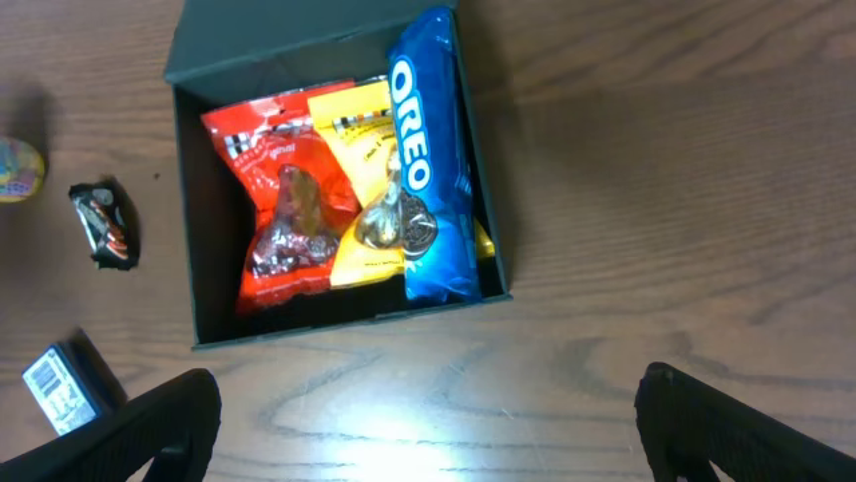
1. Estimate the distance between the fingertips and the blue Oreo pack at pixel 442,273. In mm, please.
147 millimeters
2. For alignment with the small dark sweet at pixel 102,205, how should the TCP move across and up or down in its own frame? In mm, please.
267 millimeters to the left, 51 millimeters down
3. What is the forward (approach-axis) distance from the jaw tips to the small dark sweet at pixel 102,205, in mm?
260 millimeters
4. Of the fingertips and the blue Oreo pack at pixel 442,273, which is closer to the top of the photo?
the blue Oreo pack at pixel 442,273
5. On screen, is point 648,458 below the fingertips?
yes
